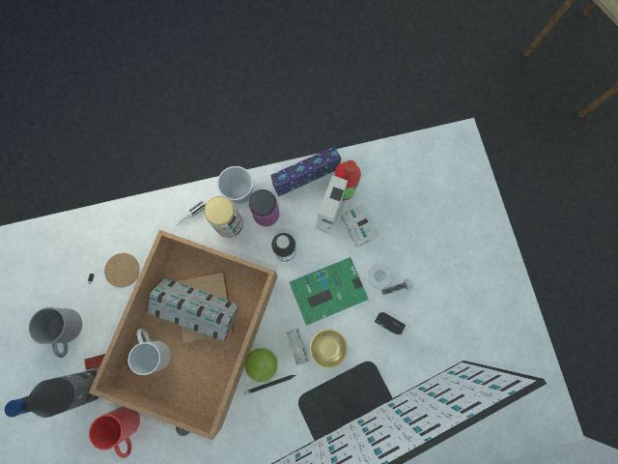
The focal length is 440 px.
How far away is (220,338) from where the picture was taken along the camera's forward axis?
108.4cm

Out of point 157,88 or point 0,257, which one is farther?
point 157,88

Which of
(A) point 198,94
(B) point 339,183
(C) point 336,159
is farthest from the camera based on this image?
(A) point 198,94

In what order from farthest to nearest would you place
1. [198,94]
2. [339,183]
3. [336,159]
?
[198,94]
[336,159]
[339,183]

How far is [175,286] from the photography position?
111.4 cm

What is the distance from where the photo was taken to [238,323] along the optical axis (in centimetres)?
115.0

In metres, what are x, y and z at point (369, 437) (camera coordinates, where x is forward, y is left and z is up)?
(0.806, -0.110, -0.373)

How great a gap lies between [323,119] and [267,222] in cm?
99.6

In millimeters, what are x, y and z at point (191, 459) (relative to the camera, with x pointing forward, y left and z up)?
(1086, 287, -557)

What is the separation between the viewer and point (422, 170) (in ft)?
4.077

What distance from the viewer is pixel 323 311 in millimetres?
1152

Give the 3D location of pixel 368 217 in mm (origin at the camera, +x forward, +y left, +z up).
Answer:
(1214, -162, 38)

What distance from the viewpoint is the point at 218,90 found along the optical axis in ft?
6.677

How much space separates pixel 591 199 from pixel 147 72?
207.7 centimetres

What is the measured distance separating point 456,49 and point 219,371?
1.802 m

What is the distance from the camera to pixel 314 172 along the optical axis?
1.166 meters

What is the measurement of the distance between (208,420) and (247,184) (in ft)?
2.001

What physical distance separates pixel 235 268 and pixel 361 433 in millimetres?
529

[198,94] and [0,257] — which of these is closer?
[0,257]

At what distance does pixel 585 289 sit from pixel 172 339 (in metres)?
1.683

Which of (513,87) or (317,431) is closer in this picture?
(317,431)

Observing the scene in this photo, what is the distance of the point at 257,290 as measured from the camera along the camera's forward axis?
116.7 cm

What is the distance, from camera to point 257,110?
2.017 metres
